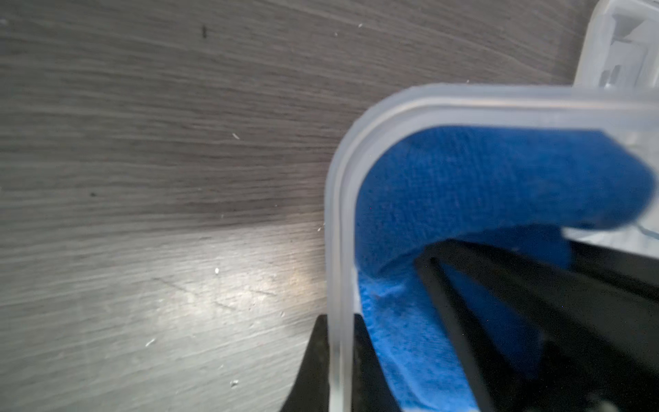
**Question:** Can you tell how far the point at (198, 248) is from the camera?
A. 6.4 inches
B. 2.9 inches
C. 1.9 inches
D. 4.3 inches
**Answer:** D. 4.3 inches

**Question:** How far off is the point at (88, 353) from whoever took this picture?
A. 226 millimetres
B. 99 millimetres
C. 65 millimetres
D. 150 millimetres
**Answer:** B. 99 millimetres

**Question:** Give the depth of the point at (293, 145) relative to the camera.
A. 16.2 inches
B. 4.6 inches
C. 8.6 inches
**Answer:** B. 4.6 inches

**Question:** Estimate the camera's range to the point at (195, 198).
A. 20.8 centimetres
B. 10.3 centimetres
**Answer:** B. 10.3 centimetres

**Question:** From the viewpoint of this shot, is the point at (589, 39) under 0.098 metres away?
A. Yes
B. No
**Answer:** B. No

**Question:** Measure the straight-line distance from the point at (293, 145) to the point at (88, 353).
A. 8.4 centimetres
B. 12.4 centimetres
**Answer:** B. 12.4 centimetres

